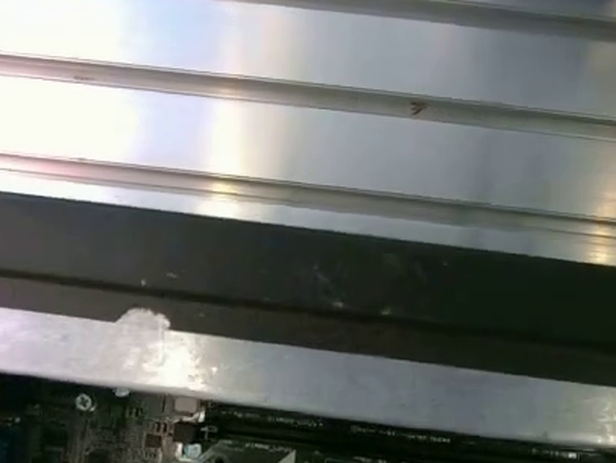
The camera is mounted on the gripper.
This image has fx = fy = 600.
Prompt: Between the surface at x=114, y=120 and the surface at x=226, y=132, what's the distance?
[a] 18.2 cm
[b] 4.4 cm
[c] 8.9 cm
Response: b

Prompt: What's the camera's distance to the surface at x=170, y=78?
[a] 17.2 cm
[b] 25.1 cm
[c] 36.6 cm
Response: b

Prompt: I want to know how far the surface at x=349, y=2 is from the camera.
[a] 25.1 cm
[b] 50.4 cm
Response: a

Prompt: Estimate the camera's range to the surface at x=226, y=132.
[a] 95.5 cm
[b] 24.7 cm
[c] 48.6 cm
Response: b

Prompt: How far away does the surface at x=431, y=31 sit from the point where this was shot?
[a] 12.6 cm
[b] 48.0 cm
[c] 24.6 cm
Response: c

